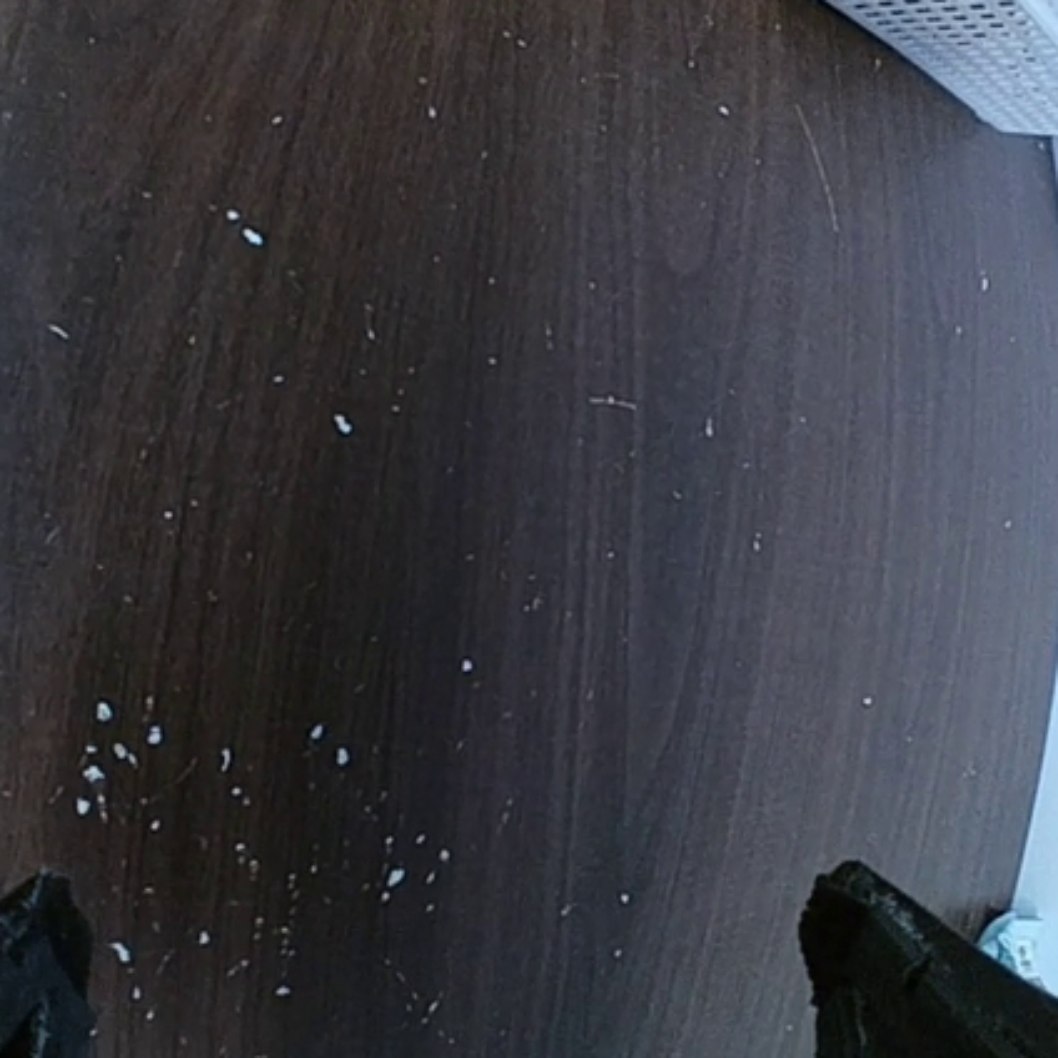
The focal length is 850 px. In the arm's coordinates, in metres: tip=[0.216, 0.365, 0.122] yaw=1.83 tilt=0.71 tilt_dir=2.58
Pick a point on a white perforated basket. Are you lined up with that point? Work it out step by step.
White perforated basket: pixel (1004, 11)
Going straight down, the gripper lands at: (197, 735)
Error right in the picture ~ 0.294 m
Error up in the picture ~ 0.257 m
Picture right, in the arm's axes = (cos(yaw), sin(yaw)) = (cos(1.83), sin(1.83)) = (-0.256, 0.967)
Picture up, in the arm's axes = (-sin(yaw), cos(yaw)) = (-0.967, -0.256)
Move = error right * picture right + error up * picture up = 0.294 * (-0.256, 0.967) + 0.257 * (-0.967, -0.256) = (-0.324, 0.219) m
Goal = tip + move = (0.216, 0.365) + (-0.324, 0.219) = (-0.108, 0.584) m
Length of the move = sqrt((-0.324)**2 + 0.219**2) = 0.391 m
Lined up (within 0.02 m)? 0.391 >= 0.02, so no
